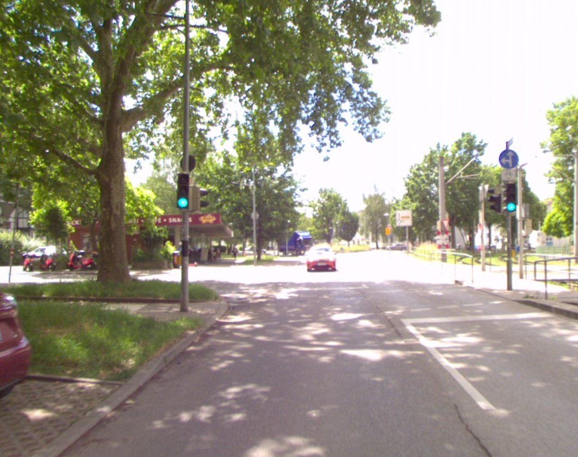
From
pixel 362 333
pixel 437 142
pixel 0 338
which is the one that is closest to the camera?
pixel 0 338

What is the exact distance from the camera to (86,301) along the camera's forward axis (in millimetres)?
12442

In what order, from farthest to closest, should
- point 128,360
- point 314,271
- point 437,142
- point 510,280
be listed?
point 437,142 > point 314,271 > point 510,280 > point 128,360

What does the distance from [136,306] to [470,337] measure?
840 centimetres

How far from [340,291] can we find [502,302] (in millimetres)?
5965

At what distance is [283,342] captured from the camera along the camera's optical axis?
8.24 meters

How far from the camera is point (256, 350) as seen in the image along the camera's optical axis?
7.79 meters

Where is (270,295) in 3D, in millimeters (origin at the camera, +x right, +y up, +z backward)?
(-509, -2229, -15589)

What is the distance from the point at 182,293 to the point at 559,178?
3009 cm

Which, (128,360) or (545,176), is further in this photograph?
(545,176)

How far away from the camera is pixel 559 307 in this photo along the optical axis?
1015cm

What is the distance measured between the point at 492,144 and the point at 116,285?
176ft

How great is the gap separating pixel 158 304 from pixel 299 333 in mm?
4991

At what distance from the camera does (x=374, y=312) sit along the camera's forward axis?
11.4 metres

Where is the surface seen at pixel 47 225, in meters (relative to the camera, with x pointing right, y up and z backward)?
(-14.73, 0.10, -30.56)

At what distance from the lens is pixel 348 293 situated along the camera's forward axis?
52.0 feet

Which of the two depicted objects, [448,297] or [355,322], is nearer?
[355,322]

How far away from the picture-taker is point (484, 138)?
185 ft

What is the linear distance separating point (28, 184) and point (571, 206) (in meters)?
36.9

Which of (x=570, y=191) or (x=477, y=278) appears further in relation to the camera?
(x=570, y=191)

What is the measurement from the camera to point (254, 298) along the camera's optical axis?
14967 mm

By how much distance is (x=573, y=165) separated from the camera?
32.9m

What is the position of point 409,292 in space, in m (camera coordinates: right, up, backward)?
(4.04, -2.12, -15.12)
